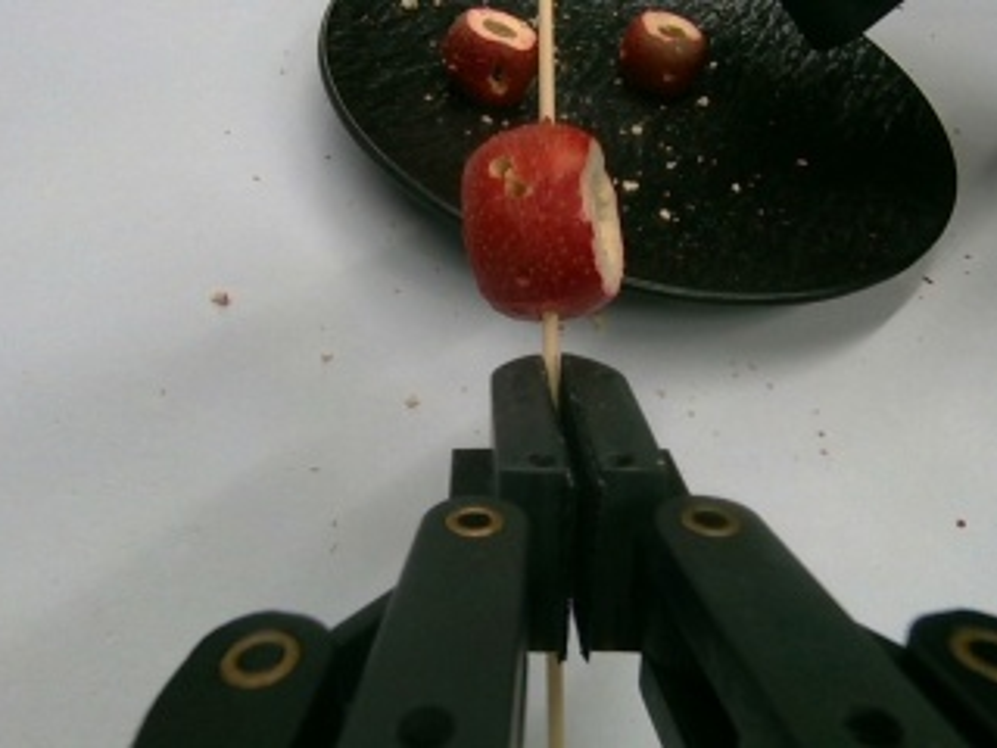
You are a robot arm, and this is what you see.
Panning which way, right or left, would be a mistake if you want the black textured plate at [783, 176] centred in the shot?

Left.

If this image were split down the middle into two tiles, which tile would lack the part of the black textured plate at [783, 176], left or right?

Left.

